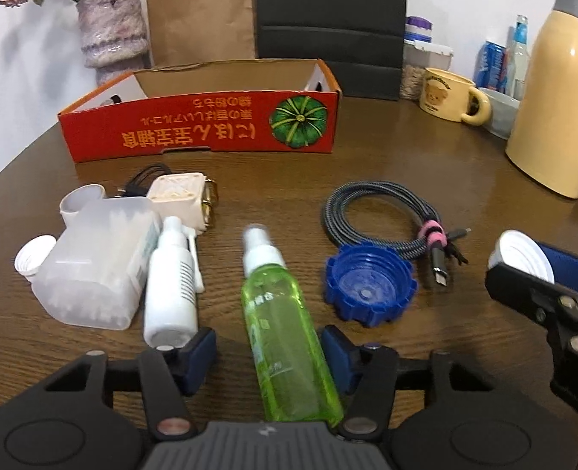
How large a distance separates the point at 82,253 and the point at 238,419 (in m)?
0.13

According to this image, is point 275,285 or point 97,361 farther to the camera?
point 275,285

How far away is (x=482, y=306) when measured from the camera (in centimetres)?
18.9

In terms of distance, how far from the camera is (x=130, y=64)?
1.610 feet

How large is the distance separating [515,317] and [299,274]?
0.532 feet

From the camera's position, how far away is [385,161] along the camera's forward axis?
1.123 feet

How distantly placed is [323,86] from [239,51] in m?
0.24

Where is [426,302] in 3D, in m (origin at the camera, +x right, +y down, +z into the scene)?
(0.091, 0.043, 0.192)

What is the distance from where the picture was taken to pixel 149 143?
33.1 cm

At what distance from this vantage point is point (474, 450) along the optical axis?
0.04 metres

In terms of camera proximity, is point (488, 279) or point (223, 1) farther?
point (223, 1)

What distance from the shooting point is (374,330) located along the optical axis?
0.18m

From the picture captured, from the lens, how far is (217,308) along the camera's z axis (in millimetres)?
184

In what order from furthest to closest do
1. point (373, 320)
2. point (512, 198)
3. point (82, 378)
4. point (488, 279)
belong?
point (512, 198) → point (373, 320) → point (488, 279) → point (82, 378)

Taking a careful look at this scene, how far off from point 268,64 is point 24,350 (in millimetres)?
509

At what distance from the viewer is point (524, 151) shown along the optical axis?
0.35m

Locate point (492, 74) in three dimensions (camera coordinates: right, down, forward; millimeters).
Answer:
(476, -378, 558)
